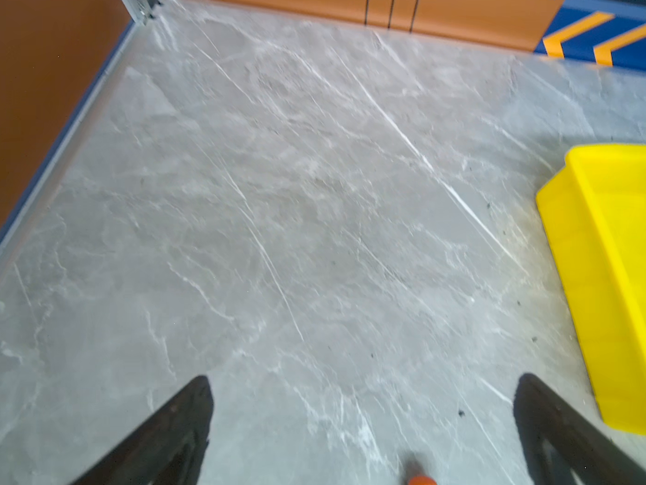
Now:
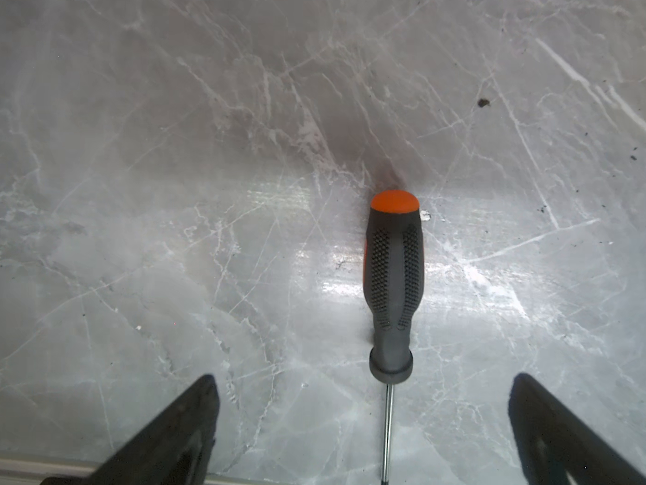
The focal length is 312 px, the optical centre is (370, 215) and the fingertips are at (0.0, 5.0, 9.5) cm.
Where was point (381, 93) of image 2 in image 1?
[406, 407]
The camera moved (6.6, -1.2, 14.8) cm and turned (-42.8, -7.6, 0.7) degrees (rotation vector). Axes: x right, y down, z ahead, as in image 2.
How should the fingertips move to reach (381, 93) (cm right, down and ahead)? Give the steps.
Same point in image 1: (406, 407)
Lens distortion: small
With the camera's turn undone = (406, 407) rotated by (42.8, 7.6, -0.7) degrees = (444, 154)
Parallax in x = 444 - 381 = 63 px
Pixels from centre = 444 - 370 = 74 px
Depth = (focal length * move right - pixels from centre * move ahead) / parallax = (312 * 6.6 - 74 * 14.8) / 63 = (2059.2 - 1095.2) / 63 = 964 / 63 = 15.3 cm
Right of the camera ≈ 0.6 cm
Down from the camera ≈ -5.6 cm
Offset = (right, down, depth) - fingertips = (0.6, -5.6, 15.3) - (0.0, 5.0, 9.5) = (0.6, -10.6, 5.8) cm
Between the fingers? no
